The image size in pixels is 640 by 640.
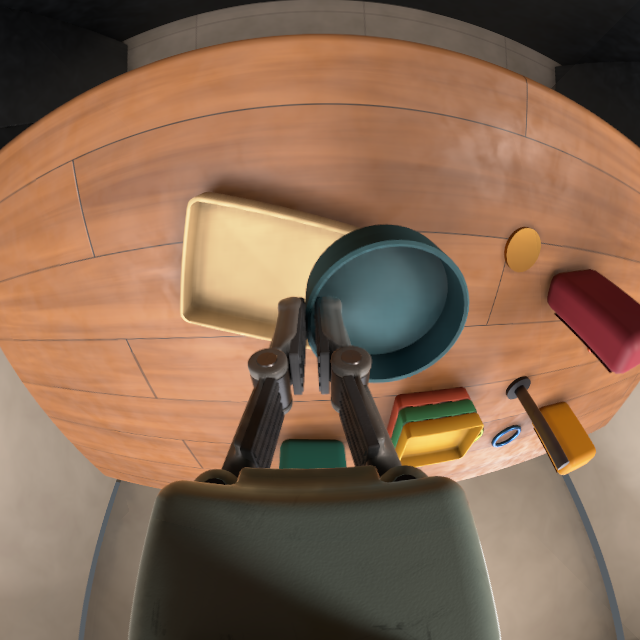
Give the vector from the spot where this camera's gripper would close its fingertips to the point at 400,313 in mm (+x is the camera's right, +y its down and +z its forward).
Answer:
(53, -10, 28)

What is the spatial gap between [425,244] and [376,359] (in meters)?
0.09

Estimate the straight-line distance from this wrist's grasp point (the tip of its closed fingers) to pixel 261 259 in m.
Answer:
0.13

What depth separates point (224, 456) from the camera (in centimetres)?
44.4

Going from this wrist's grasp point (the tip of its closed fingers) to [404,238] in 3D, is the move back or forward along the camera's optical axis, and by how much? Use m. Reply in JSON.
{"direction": "back", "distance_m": 0.019}

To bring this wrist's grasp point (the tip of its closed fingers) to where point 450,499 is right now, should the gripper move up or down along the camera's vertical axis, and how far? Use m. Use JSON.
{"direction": "down", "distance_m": 0.030}

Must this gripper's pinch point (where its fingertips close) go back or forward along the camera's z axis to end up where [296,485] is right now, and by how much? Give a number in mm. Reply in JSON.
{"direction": "back", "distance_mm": 82}

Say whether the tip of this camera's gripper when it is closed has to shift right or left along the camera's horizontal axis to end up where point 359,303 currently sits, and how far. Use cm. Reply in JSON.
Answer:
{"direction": "right", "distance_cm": 2.7}

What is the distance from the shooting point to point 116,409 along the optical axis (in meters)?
0.37

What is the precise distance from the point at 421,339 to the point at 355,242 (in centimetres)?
8.5

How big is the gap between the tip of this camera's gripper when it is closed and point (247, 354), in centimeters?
19.4

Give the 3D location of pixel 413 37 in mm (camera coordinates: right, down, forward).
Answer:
(337, -1019, 608)

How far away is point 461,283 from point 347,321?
0.07 metres

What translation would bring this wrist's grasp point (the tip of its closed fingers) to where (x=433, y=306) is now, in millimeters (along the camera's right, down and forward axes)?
(74, -14, 26)

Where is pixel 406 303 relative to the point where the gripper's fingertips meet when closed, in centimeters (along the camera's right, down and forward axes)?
(5.6, -1.6, 2.4)

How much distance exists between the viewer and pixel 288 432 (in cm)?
40.0

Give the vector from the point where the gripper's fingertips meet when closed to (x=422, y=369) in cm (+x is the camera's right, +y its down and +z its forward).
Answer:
(6.6, 2.3, 2.3)

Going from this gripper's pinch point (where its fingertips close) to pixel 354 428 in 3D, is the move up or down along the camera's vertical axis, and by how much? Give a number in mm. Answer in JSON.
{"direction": "down", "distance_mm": 28}

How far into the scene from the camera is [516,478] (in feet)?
5.74

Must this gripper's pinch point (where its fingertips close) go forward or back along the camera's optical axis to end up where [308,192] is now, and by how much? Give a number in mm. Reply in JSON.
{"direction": "forward", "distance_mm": 81}
